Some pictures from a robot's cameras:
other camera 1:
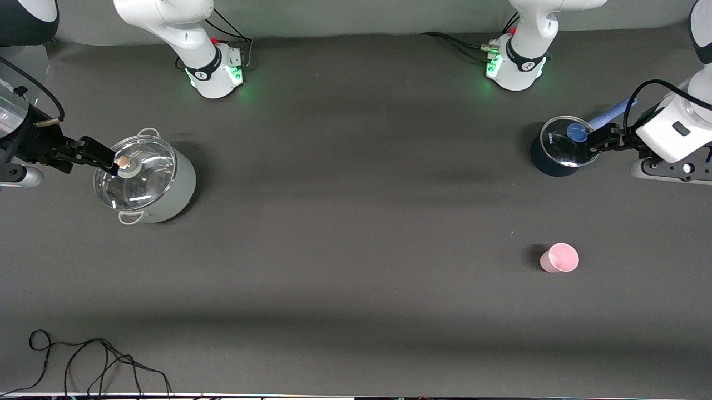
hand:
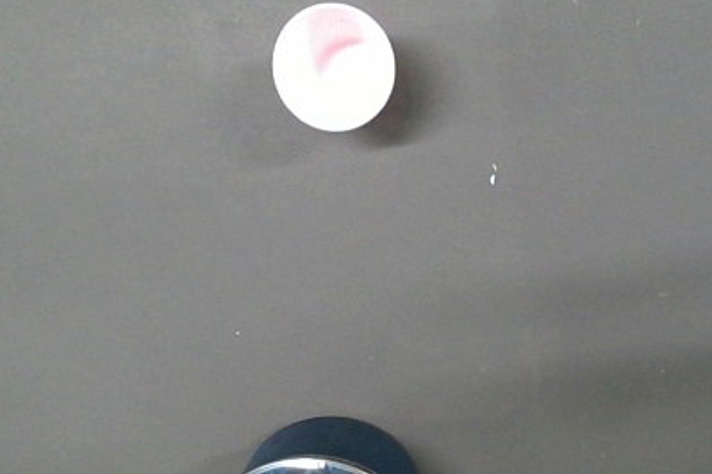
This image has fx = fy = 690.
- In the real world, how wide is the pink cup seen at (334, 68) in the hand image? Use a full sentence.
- The real width of the pink cup seen at (334, 68) in the hand image is roughly 7.7cm.
